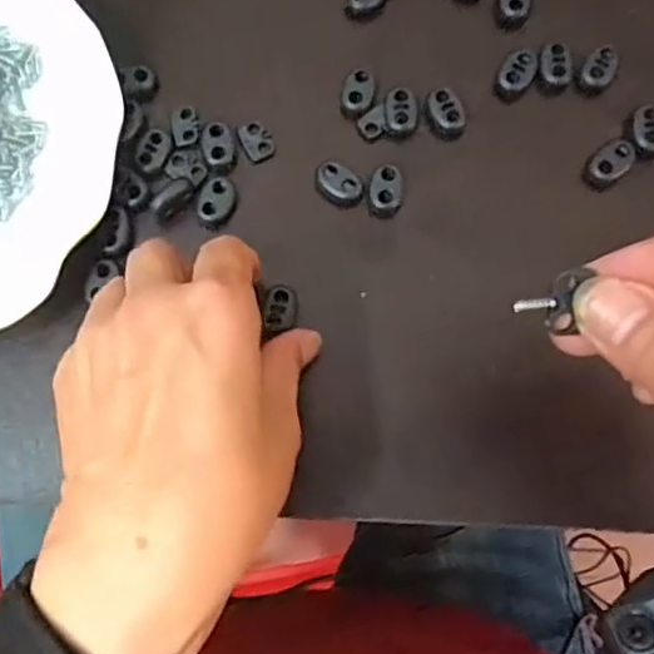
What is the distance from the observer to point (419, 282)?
0.311 metres

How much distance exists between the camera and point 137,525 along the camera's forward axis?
19.1 centimetres

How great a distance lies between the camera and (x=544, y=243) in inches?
12.20

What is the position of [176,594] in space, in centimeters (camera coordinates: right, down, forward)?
(-3.9, 6.9, 18.9)

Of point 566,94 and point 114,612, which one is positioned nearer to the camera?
point 114,612

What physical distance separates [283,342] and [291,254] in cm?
5.5

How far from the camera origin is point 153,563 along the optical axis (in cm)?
18.9

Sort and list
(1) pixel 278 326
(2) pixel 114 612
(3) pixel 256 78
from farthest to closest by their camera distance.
(3) pixel 256 78, (1) pixel 278 326, (2) pixel 114 612

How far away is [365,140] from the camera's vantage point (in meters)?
0.322

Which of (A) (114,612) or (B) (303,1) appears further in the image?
(B) (303,1)

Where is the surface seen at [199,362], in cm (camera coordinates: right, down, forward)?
(-3.6, 1.0, 20.8)

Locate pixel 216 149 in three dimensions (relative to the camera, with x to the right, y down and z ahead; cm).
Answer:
(-4.7, -7.5, 31.2)

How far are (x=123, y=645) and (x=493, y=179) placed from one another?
23.2 centimetres

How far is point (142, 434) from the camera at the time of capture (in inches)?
7.93

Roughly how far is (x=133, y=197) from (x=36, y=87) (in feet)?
0.211

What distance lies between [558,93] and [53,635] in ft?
0.951

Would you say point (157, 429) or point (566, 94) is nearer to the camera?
point (157, 429)

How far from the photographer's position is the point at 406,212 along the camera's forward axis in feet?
1.038

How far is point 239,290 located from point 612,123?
7.65 inches

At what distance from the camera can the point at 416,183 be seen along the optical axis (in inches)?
12.59

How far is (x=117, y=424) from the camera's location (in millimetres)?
205

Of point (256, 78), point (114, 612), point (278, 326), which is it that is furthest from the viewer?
point (256, 78)

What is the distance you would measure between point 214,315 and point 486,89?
0.611ft
